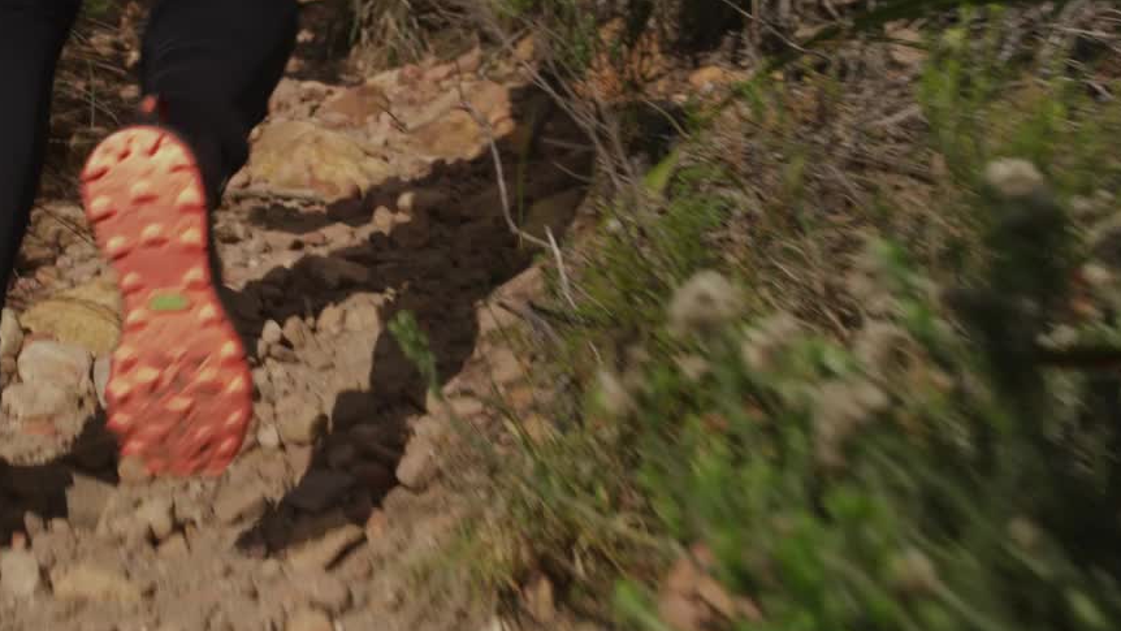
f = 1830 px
length (the hiking shoe at [165, 310]) (meters) ... 0.27
the hiking shoe at [165, 310] depth (meters) ... 1.41
